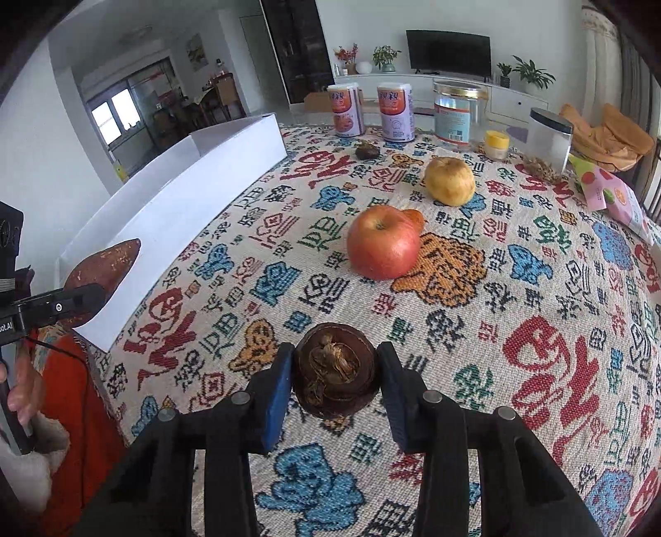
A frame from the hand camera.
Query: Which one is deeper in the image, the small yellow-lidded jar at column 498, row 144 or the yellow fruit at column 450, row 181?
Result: My answer is the small yellow-lidded jar.
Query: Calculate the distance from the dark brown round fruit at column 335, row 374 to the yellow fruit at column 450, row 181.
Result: Somewhere around 256 mm.
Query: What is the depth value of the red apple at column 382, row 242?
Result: I'd estimate 200 mm.
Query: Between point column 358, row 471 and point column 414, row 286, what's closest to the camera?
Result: The closer one is point column 358, row 471.
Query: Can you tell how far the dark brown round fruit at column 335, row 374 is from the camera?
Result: 99 mm or so.
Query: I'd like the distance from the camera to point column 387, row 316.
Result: 212 mm.
